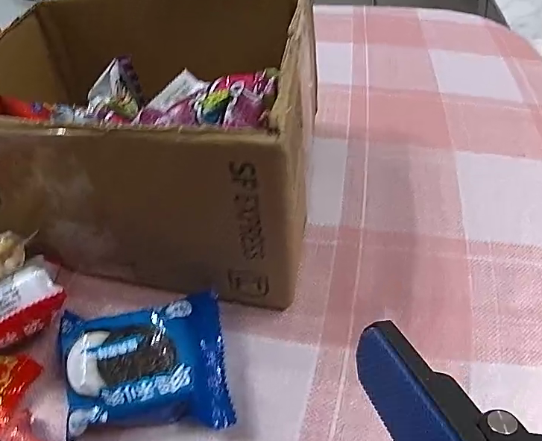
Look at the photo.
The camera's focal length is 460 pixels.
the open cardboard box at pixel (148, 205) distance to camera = 208 mm.
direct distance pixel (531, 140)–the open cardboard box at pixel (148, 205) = 325 mm.
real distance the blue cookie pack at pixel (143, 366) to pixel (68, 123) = 118 mm.
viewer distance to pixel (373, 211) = 306 mm.
